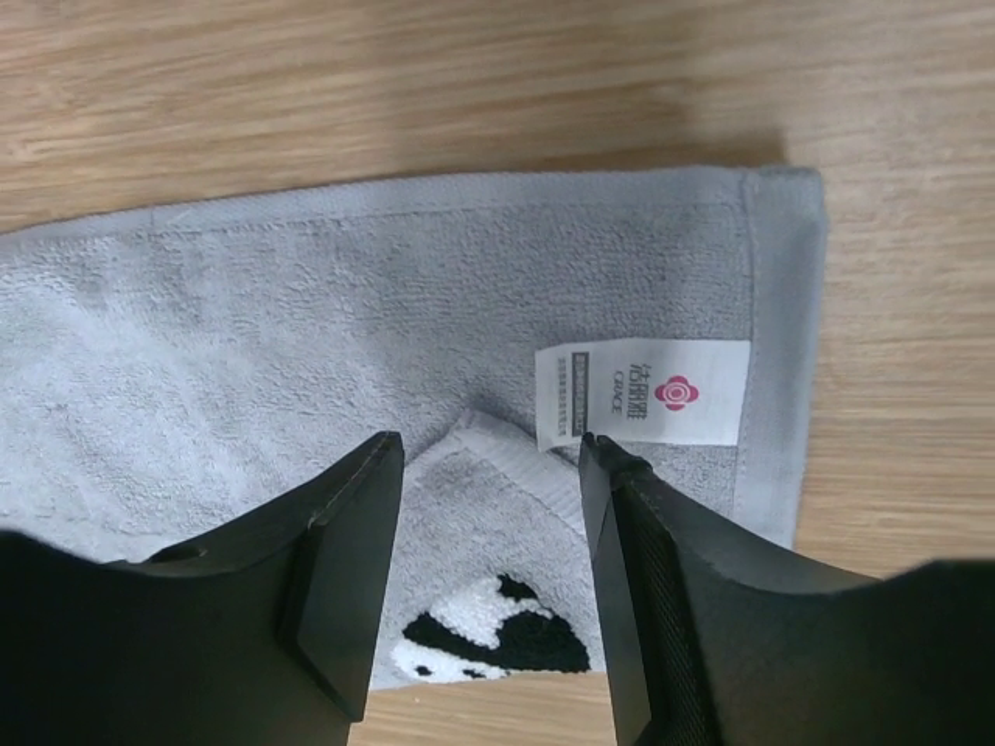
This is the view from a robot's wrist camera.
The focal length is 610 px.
Q: How far does the hand need to go straight ahead to be even with the small white label seen at (675, 392)?
A: The approach depth from the fingertips to the small white label seen at (675, 392) is about 0.009 m.
Q: the light grey towel seen at (488, 599) less than 0.1 m from the end effector fingertips
A: yes
Q: Is the small white label seen at (675, 392) positioned to the left or right of the gripper in this frame?
A: To bring the tool in line with the small white label seen at (675, 392), nudge it right.
